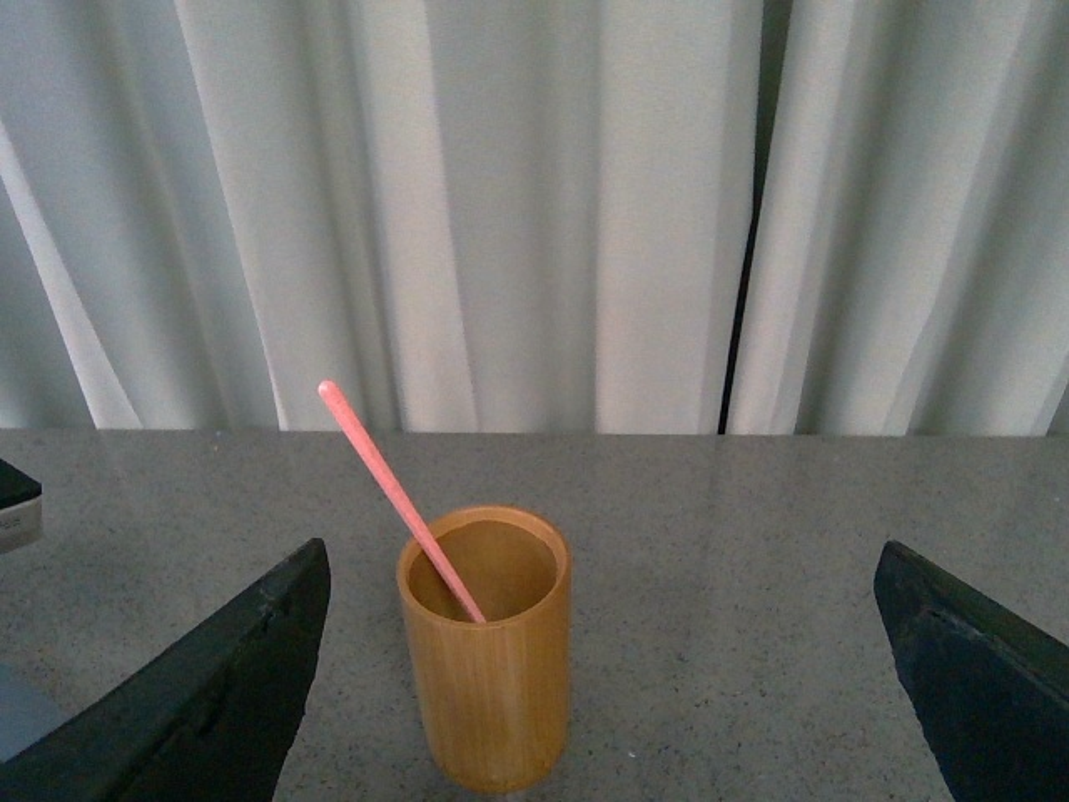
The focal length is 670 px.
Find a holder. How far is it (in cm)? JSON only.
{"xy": [483, 650], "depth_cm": 28.2}
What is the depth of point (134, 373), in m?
0.632
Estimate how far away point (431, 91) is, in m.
0.477
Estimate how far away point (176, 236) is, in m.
0.611
